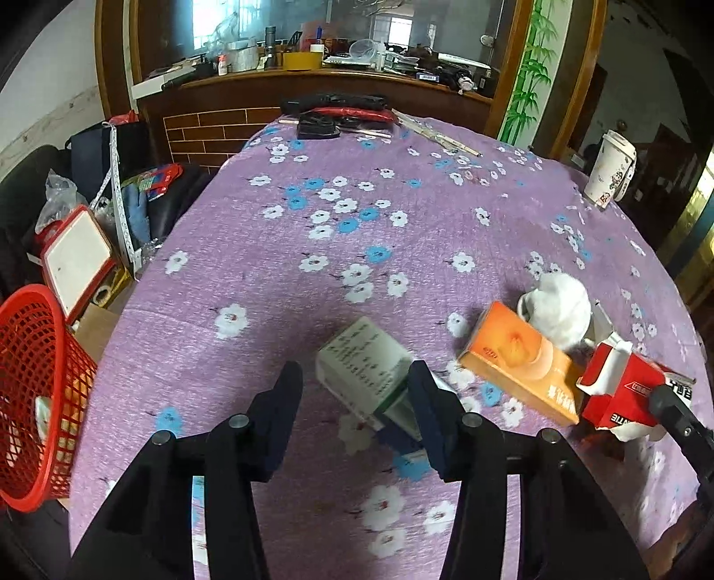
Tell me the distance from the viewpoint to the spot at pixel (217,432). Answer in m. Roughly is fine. Its depth is about 0.07 meters.
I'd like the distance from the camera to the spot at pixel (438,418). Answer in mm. The camera is 78 millimeters from the spot at pixel (438,418).
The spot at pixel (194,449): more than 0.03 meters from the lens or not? yes
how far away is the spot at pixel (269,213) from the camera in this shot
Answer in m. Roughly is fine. Roughly 0.25 meters.
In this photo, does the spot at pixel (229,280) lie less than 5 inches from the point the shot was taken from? no
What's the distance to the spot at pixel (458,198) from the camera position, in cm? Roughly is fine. I'd say 30 centimeters.
